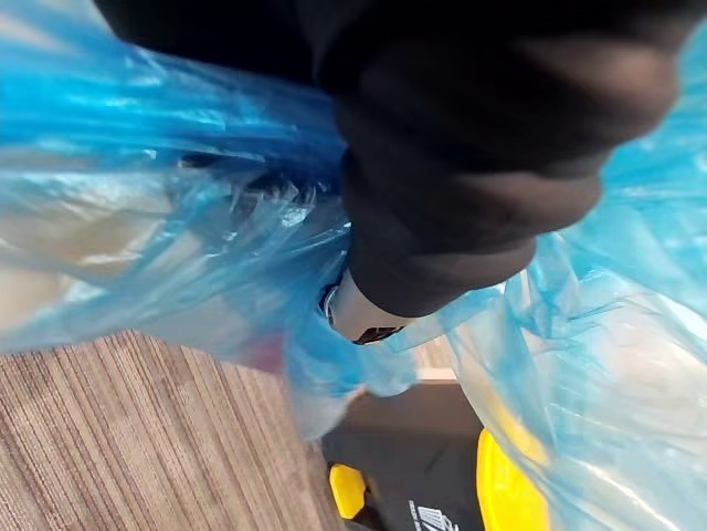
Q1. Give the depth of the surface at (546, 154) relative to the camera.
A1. 0.060 metres

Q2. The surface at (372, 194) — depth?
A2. 0.079 metres

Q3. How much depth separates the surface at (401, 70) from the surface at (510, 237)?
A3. 0.030 metres

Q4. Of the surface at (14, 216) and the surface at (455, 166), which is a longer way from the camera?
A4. The surface at (14, 216)

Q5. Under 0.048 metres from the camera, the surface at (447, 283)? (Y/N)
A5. N

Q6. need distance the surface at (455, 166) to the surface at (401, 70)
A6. 0.022 metres

